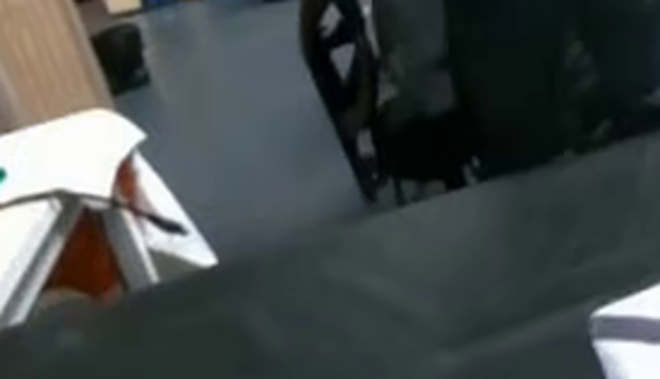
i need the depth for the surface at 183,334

About 52.6 cm.

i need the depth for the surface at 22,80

About 229.8 cm.

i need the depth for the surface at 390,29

About 170.7 cm.

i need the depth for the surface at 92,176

About 97.8 cm.

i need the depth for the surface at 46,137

About 113.5 cm.

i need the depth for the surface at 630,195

About 51.0 cm.

